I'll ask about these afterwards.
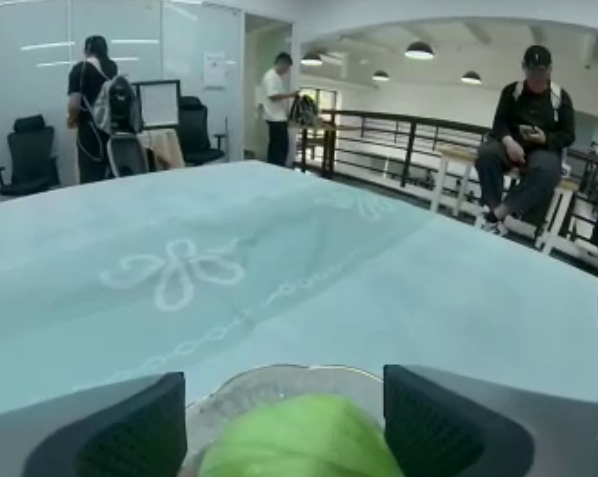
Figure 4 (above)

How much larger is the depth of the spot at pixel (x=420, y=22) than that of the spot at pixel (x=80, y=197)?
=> 77.9 inches
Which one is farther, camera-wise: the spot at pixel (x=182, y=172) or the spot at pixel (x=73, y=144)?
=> The spot at pixel (x=73, y=144)
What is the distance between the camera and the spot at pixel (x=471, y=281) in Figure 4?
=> 12.0 inches
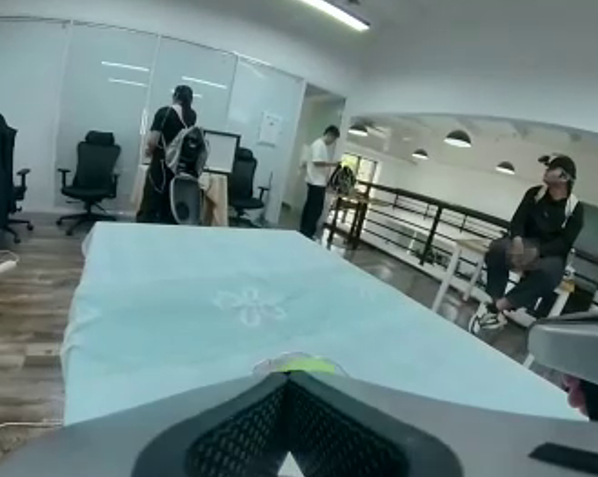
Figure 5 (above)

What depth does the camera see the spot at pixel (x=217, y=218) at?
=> 112.8 inches
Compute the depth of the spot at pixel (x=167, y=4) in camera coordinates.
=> 96.4 inches
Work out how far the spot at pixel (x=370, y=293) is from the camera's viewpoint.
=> 28.5 inches
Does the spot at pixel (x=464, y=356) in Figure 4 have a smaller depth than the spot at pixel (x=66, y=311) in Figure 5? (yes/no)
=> Yes
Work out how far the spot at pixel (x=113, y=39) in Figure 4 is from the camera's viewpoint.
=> 86.2 inches
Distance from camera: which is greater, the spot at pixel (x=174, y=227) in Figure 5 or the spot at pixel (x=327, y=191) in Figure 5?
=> The spot at pixel (x=327, y=191) in Figure 5
